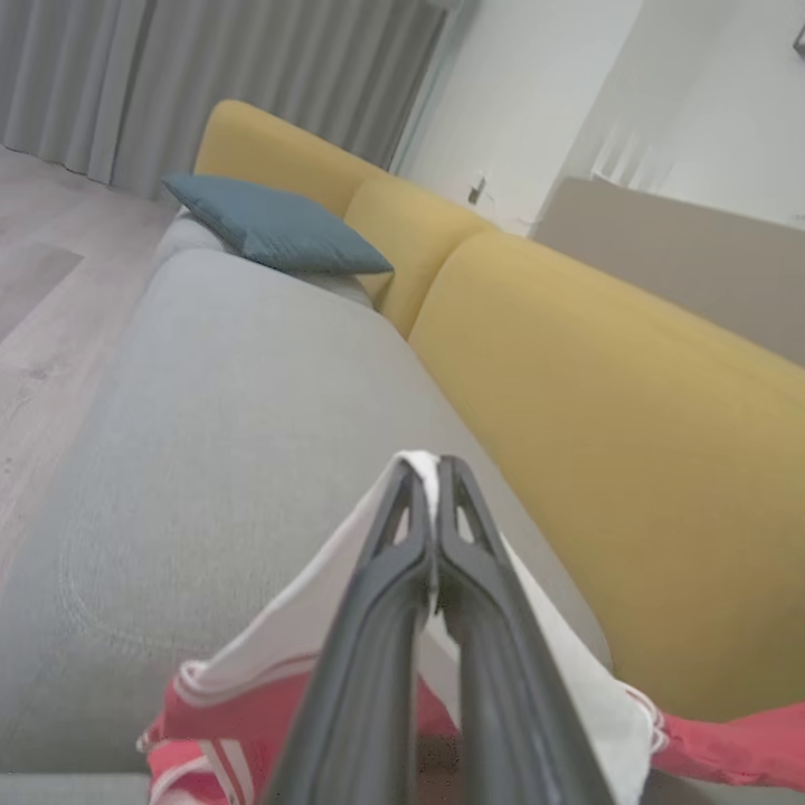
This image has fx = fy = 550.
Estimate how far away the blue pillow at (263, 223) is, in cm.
146.9
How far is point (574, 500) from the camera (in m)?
0.769
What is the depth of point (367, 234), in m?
2.025
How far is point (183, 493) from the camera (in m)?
0.470
